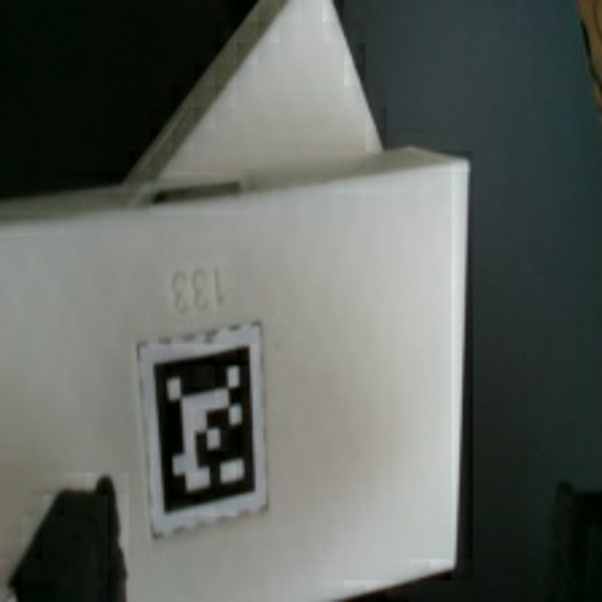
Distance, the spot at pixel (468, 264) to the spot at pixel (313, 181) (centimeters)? 23.1 centimeters
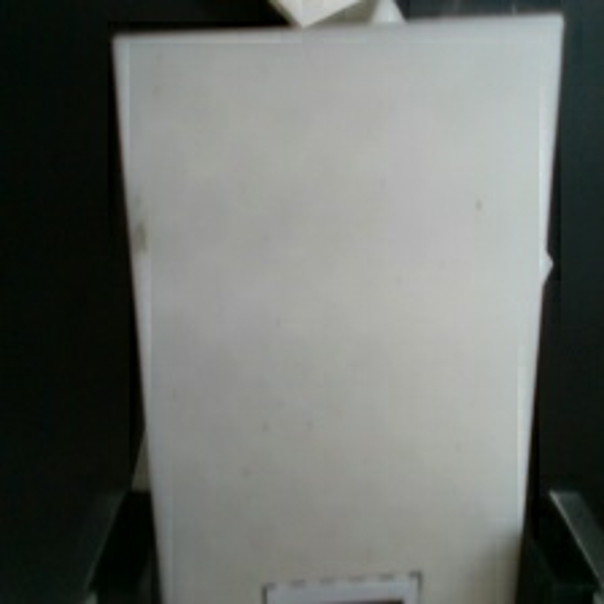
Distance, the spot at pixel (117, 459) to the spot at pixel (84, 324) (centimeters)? 4.7 centimeters
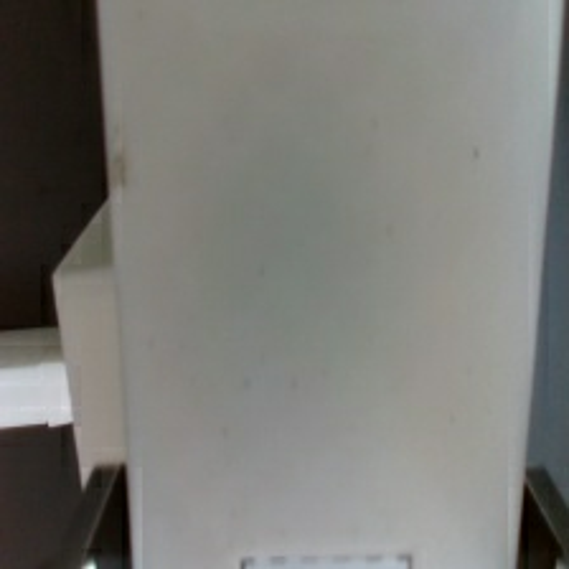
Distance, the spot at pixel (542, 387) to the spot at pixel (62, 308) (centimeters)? 29.3 centimeters
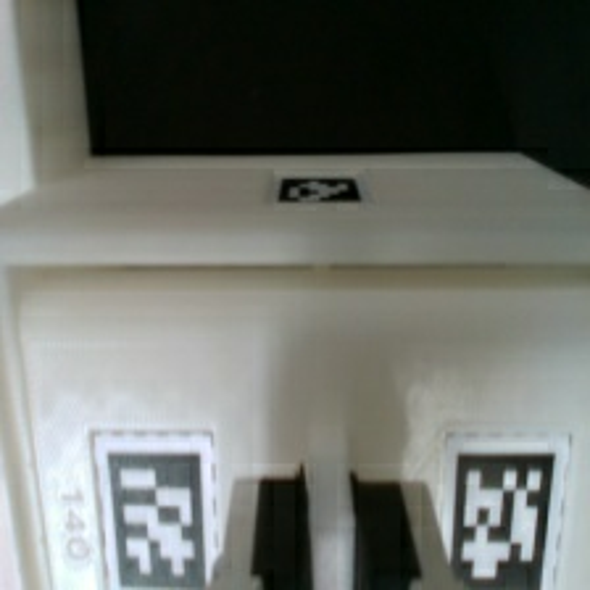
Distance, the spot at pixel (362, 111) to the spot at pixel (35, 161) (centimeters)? 9.1 centimeters
